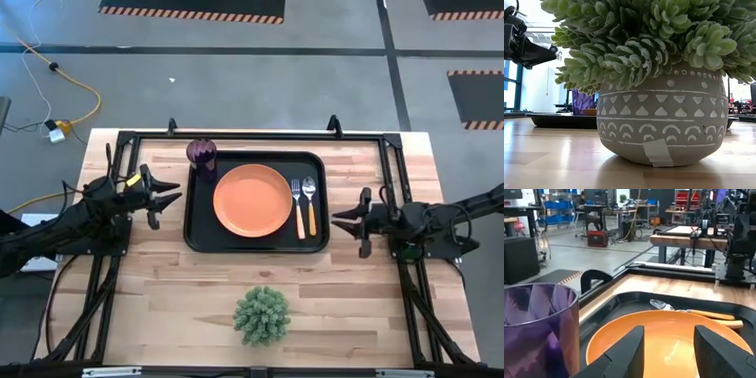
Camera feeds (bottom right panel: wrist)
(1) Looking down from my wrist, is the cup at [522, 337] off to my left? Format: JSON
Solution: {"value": true}
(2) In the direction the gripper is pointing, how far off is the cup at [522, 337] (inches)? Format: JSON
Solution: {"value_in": 1.7}
